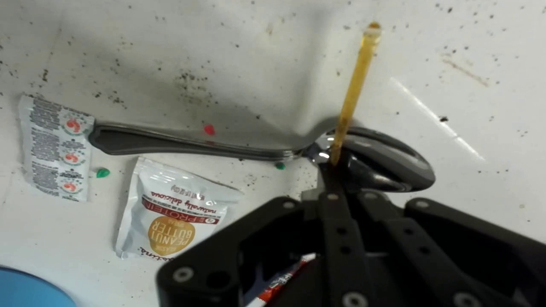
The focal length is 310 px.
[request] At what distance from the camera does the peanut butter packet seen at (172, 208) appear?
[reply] 20.7 cm
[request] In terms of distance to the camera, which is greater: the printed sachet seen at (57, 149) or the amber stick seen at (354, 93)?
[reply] The printed sachet
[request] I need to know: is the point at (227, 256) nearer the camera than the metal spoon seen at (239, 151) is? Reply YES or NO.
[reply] YES
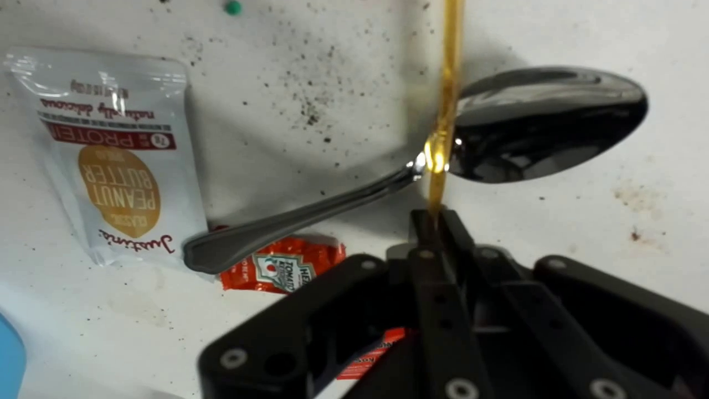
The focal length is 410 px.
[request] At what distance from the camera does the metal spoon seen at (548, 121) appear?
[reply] 11.8 cm
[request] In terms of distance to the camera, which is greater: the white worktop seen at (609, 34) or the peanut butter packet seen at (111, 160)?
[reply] The peanut butter packet
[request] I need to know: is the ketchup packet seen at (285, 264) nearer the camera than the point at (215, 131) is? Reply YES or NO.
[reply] NO
